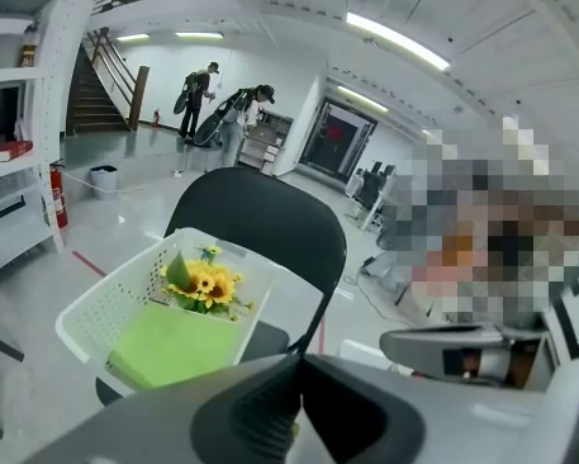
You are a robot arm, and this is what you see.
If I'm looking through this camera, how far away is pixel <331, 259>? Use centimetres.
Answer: around 42.7 cm
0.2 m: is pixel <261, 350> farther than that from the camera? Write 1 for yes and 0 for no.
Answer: 1
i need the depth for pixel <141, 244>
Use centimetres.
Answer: around 117.6 cm
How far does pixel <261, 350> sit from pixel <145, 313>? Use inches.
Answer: around 11.8 in
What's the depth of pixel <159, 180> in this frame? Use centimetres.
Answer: around 214.0 cm
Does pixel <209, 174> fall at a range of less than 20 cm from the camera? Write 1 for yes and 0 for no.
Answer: 0
